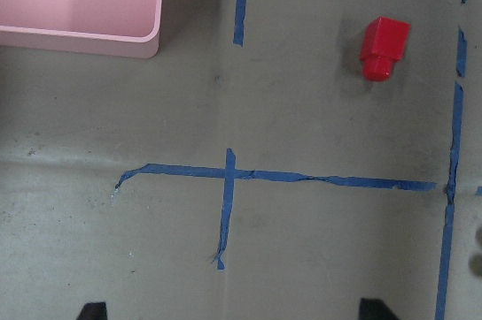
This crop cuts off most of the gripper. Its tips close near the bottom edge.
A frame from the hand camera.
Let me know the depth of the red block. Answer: 399 mm.
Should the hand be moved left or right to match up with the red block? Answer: Right.
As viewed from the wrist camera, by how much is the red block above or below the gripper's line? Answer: Up 154 mm.
